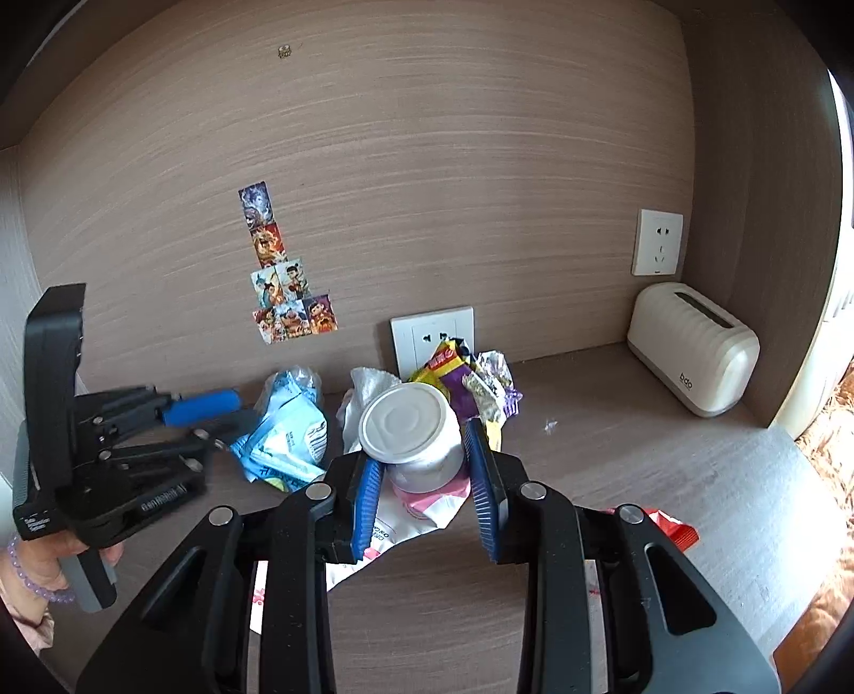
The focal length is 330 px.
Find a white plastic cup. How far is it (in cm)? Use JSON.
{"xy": [407, 430], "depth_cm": 10.0}
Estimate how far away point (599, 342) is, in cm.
39.2
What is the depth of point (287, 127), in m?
0.215
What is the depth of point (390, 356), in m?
0.357
